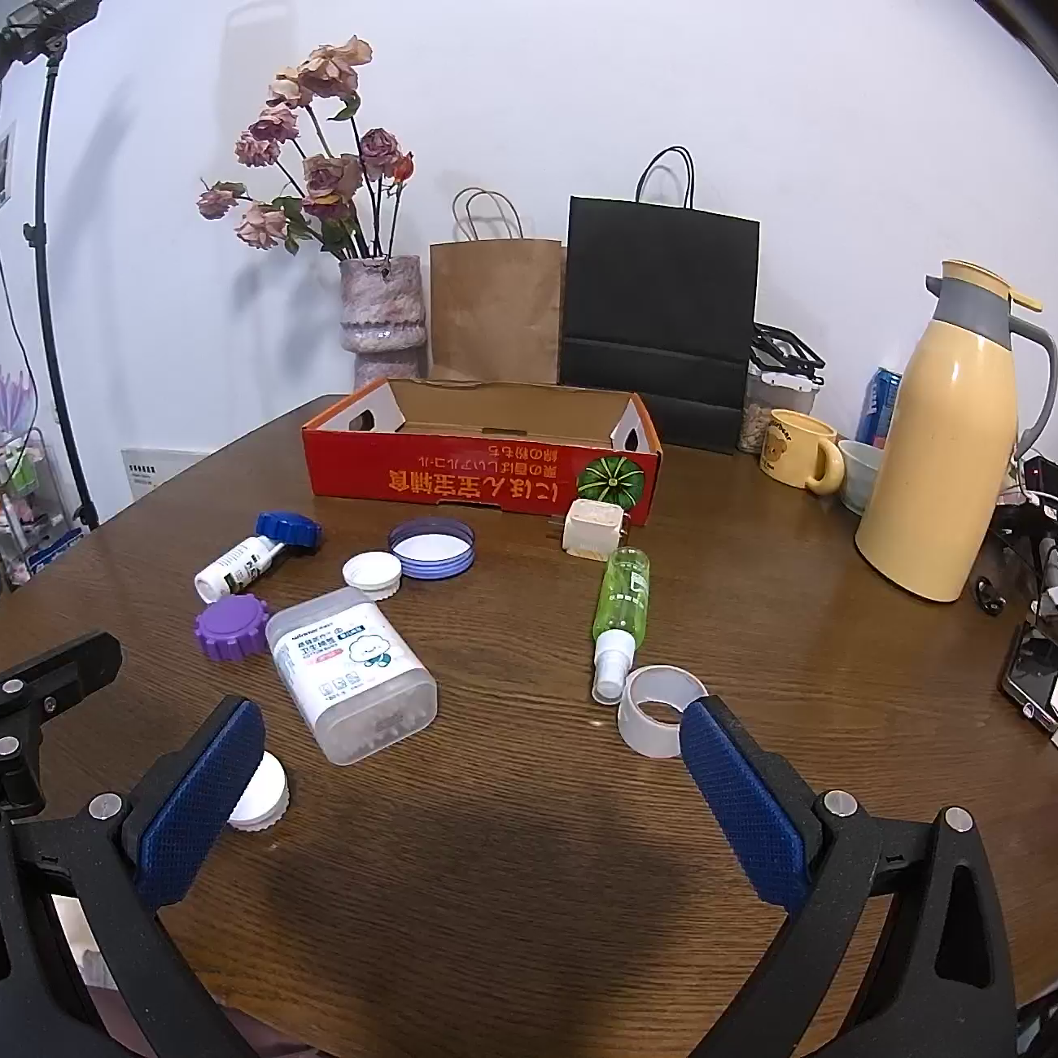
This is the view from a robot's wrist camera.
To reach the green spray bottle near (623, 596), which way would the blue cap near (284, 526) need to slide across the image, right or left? Right
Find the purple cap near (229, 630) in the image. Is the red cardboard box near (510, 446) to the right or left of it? Right
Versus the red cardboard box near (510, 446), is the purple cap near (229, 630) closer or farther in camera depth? Closer
